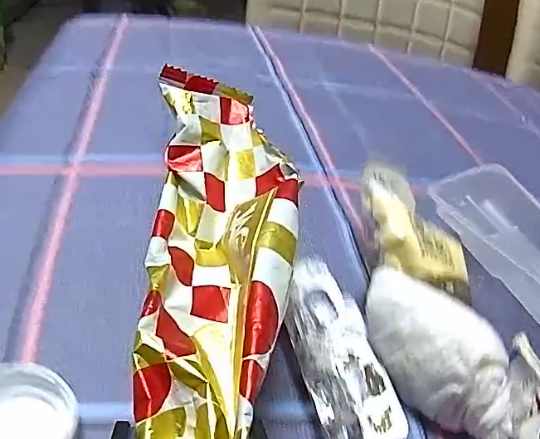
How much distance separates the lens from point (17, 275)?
0.20 metres

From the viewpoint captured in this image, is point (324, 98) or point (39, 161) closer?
point (39, 161)

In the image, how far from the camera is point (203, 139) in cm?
16.9

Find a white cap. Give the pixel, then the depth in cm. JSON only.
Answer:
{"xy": [17, 418], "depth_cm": 14.4}

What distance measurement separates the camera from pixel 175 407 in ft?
0.36

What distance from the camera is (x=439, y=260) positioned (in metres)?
0.22

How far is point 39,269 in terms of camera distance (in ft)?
0.69

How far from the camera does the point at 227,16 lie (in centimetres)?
370.4

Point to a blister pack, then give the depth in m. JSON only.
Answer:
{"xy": [342, 371], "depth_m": 0.172}

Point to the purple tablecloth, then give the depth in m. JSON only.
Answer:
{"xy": [55, 256], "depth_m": 0.219}

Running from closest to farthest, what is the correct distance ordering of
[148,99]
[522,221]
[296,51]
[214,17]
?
[522,221] → [148,99] → [296,51] → [214,17]

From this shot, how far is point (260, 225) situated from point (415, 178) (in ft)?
0.76

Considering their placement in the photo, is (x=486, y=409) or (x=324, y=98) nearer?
(x=486, y=409)

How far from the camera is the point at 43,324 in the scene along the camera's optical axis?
186mm

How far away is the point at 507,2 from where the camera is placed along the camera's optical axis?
183.2 cm

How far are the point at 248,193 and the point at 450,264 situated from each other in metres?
0.11

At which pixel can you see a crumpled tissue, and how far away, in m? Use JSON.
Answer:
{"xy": [433, 355], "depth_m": 0.174}

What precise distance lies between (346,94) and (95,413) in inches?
14.81

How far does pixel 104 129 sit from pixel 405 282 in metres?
0.23

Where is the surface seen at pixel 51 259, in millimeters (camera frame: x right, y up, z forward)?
(-99, -16, 217)

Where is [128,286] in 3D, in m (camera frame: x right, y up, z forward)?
(-0.061, -0.029, 0.212)
